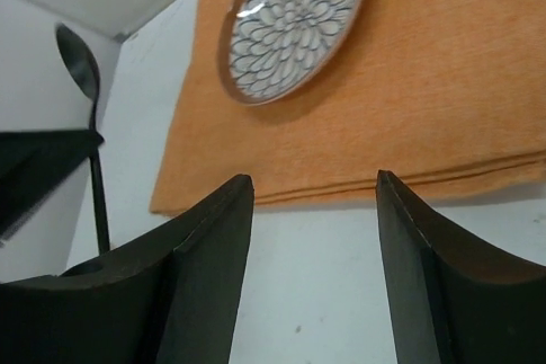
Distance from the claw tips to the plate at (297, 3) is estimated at 34.5 centimeters.
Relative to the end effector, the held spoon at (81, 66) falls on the left.
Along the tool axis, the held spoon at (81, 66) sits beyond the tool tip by 12.8 centimeters.
